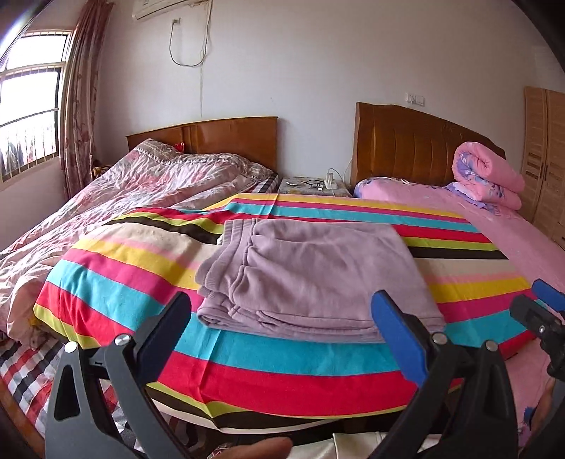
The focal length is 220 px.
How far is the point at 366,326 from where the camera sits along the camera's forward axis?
21.5 centimetres

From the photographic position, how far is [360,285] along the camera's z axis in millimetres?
263

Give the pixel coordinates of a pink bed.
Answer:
(512,233)

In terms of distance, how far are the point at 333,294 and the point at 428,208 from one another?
23.74 inches

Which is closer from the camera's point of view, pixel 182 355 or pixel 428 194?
pixel 182 355

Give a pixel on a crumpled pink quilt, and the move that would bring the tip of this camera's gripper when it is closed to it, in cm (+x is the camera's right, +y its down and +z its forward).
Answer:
(117,198), offset (-107.8, -26.2, 99.5)

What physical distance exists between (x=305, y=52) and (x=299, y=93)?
0.377 m

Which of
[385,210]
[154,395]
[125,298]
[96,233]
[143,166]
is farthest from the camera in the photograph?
[143,166]

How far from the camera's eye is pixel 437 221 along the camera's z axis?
0.547 m

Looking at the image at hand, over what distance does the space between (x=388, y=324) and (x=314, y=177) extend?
5.678ft

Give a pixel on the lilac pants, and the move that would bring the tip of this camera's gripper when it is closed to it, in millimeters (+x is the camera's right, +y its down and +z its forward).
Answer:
(311, 279), offset (37, 23, 138)

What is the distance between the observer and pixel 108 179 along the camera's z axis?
124.3cm

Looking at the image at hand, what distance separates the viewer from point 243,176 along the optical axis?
58.58 inches

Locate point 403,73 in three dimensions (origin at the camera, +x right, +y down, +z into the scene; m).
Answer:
(1.020, -1.337, 1.253)

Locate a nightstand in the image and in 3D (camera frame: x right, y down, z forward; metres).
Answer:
(311,185), at (0.213, -0.336, 1.534)

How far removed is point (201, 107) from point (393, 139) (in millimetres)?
1584

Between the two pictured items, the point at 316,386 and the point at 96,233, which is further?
the point at 96,233

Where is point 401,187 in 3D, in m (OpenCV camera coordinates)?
(0.791, -0.298, 1.266)

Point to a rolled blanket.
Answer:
[487,177]

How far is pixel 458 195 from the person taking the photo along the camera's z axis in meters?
1.225

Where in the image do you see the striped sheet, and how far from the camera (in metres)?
(134, 282), 0.292 metres

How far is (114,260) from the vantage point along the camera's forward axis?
328 mm

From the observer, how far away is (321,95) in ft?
4.762
